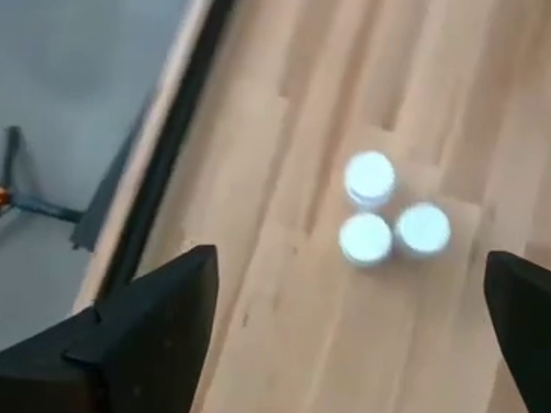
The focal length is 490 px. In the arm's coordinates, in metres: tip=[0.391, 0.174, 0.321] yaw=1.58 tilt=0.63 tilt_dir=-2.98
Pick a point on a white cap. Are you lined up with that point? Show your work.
White cap: pixel (364, 233)
Where the gripper would land if lowered straight down: (371, 315)
Offset right in the image ~ -0.003 m
Offset up in the image ~ 0.057 m
Image right, in the arm's axes = (cos(yaw), sin(yaw)) = (cos(1.58), sin(1.58)) = (-0.009, 1.000)
Image up, in the arm's axes = (-sin(yaw), cos(yaw)) = (-1.000, -0.009)
Move = offset right * image right + offset up * image up = -0.003 * (-0.009, 1.000) + 0.057 * (-1.000, -0.009) = (-0.057, -0.004) m
Goal = tip + move = (0.391, 0.174) + (-0.057, -0.004) = (0.334, 0.170) m
Distance to move = sqrt((-0.057)**2 + (-0.004)**2) = 0.057 m
Lined up (within 0.02 m)? 0.057 >= 0.02, so no
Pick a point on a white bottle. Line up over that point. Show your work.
White bottle: pixel (421, 223)
Where the gripper would land if lowered straight down: (371, 315)
Offset right in the image ~ 0.039 m
Offset up in the image ~ 0.064 m
Image right, in the arm's axes = (cos(yaw), sin(yaw)) = (cos(1.58), sin(1.58)) = (-0.009, 1.000)
Image up, in the arm's axes = (-sin(yaw), cos(yaw)) = (-1.000, -0.009)
Move = offset right * image right + offset up * image up = 0.039 * (-0.009, 1.000) + 0.064 * (-1.000, -0.009) = (-0.064, 0.038) m
Goal = tip + move = (0.391, 0.174) + (-0.064, 0.038) = (0.327, 0.212) m
Distance to move = sqrt((-0.064)**2 + 0.038**2) = 0.074 m
Lined up already (within 0.02 m)? 0.074 >= 0.02, so no
